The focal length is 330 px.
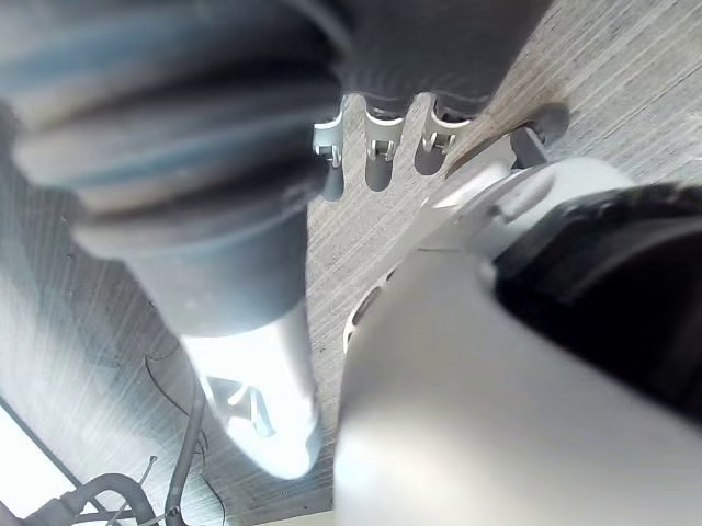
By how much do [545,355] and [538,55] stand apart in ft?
1.795

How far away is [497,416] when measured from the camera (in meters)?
0.083

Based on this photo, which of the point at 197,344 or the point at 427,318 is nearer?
the point at 197,344

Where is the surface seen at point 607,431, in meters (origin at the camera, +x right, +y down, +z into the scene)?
(0.051, 0.030, 0.063)

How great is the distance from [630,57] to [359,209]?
0.447 meters

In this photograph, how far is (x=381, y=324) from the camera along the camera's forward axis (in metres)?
0.143

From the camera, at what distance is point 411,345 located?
0.122 meters

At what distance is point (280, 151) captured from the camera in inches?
2.20

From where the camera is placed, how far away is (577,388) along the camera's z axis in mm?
65

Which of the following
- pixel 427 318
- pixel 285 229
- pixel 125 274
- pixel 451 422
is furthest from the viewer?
pixel 125 274

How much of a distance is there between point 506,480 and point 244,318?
60mm

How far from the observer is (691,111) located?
398mm

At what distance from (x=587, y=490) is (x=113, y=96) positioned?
0.090 m

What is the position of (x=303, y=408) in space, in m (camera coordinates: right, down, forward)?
(-0.009, 0.031, 0.076)

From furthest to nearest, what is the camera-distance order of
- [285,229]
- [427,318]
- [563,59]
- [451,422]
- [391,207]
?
[391,207] > [563,59] > [427,318] > [451,422] > [285,229]

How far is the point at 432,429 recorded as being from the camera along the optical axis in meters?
0.093

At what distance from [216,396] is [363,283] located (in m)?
0.677

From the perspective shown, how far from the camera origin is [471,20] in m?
0.067

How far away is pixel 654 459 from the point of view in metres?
0.062

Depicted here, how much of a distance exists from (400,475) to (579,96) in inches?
22.16

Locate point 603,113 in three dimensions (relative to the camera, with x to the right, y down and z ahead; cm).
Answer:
(35.9, -22.2, 44.5)

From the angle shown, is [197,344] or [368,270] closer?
[197,344]
